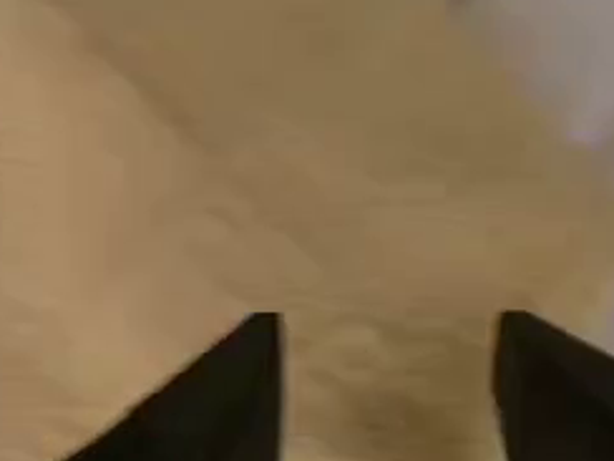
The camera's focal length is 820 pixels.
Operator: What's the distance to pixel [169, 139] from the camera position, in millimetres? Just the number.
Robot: 161
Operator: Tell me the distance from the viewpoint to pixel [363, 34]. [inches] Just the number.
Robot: 6.4
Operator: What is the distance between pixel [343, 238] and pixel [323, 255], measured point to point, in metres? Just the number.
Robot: 0.006
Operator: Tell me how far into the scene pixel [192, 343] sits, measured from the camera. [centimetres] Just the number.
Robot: 17.1
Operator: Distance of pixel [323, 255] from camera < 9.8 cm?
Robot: No
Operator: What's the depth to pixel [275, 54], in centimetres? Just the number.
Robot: 16.0
